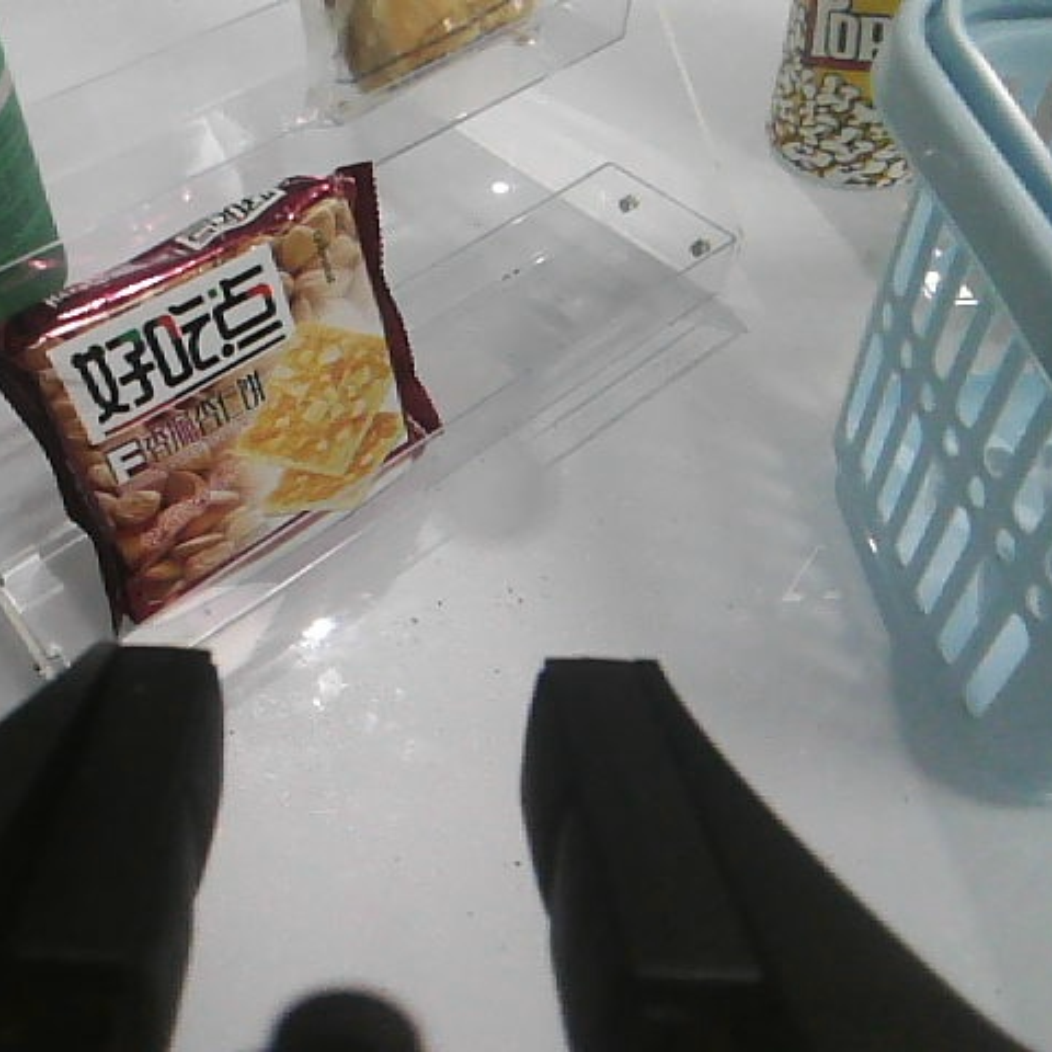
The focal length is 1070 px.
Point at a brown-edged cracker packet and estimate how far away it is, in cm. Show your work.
Position in the image: (215, 393)
Edges: (57, 479), (394, 301)
Span in pixels = √((394 - 57)² + (479 - 301)²) = 381 px
Actual span ≈ 13.6 cm
Distance = focal length · actual span / span in pixels = 1070 · 13.6 / 381 = 38.2 cm
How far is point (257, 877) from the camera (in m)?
0.343
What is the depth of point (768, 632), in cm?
39.5
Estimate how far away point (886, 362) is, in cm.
37.2
